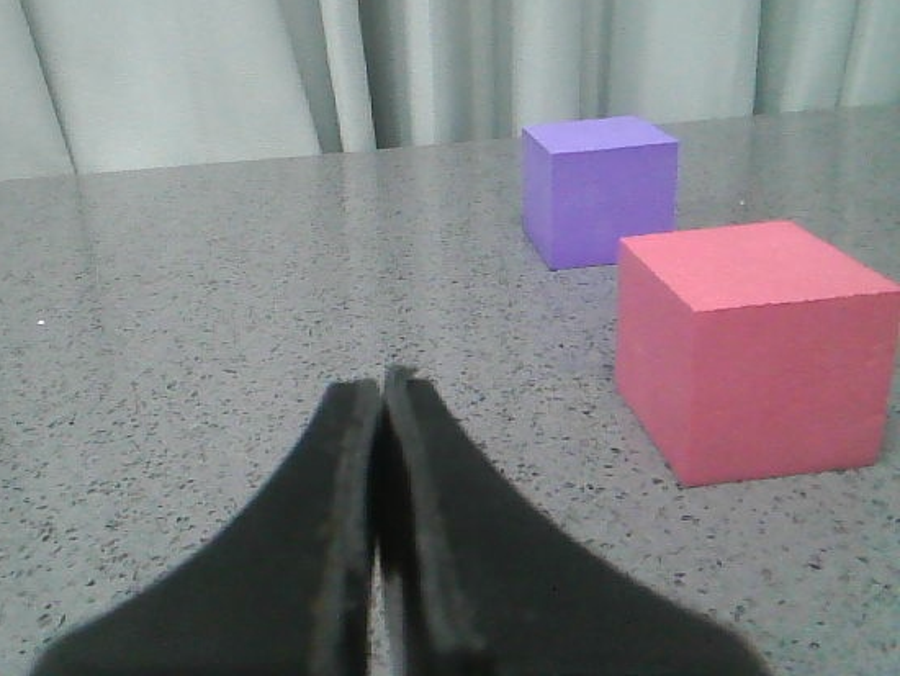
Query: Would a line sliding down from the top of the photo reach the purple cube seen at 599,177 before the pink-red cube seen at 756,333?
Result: Yes
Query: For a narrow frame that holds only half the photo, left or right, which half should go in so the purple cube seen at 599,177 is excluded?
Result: Left
